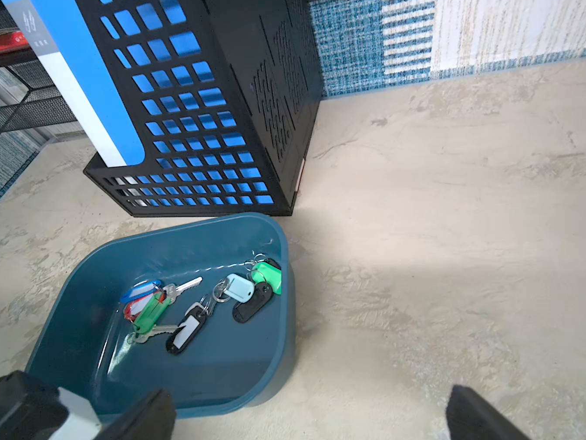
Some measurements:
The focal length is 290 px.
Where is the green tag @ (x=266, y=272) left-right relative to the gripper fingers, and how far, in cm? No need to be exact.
5 centimetres left
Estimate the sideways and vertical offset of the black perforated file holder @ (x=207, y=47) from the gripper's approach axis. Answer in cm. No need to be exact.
8 centimetres left and 11 centimetres up
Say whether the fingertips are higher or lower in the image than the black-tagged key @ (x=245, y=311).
lower
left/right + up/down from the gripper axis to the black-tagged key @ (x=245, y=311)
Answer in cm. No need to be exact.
7 centimetres left and 11 centimetres down
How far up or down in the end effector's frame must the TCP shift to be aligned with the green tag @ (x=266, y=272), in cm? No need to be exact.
9 centimetres down
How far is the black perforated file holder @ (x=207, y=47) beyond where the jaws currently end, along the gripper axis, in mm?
198 millimetres
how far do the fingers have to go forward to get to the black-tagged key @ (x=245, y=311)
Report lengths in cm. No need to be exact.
18 centimetres
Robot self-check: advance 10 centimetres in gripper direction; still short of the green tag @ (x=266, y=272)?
yes
